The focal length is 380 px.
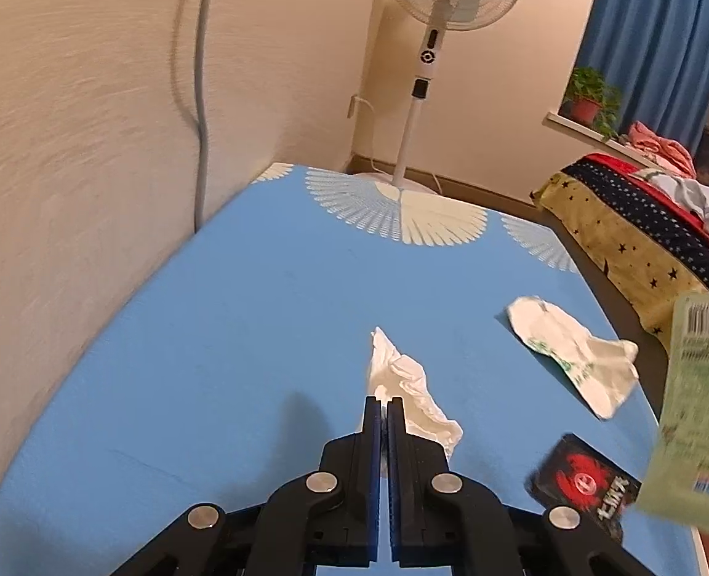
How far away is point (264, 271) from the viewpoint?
332 millimetres

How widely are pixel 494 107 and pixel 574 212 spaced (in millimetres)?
653

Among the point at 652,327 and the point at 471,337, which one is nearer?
the point at 471,337

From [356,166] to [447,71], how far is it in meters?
0.532

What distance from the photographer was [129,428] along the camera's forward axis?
18.4 centimetres

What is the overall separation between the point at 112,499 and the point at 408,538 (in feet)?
0.578

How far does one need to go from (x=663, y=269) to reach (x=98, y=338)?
80.9 cm

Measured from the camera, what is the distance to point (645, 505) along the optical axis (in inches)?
5.04

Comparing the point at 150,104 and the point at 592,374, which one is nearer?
the point at 150,104

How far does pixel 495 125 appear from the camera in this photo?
1.361 meters

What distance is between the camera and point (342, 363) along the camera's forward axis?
26.6cm

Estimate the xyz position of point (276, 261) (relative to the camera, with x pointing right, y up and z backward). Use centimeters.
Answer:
(-7.3, 2.5, -35.0)

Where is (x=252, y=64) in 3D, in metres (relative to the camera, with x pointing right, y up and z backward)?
(-0.119, 0.252, -0.365)

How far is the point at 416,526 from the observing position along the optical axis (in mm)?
63

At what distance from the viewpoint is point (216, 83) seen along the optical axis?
1.008 feet

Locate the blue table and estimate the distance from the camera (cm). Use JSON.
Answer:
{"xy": [188, 343], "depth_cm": 24.8}

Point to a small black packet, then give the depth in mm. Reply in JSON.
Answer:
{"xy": [585, 482], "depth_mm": 199}

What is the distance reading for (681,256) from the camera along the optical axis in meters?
0.480

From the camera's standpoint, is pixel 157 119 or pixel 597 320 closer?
pixel 157 119

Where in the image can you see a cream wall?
(47, 159)

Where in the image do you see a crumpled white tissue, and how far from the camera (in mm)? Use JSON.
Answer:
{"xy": [416, 399], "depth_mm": 148}
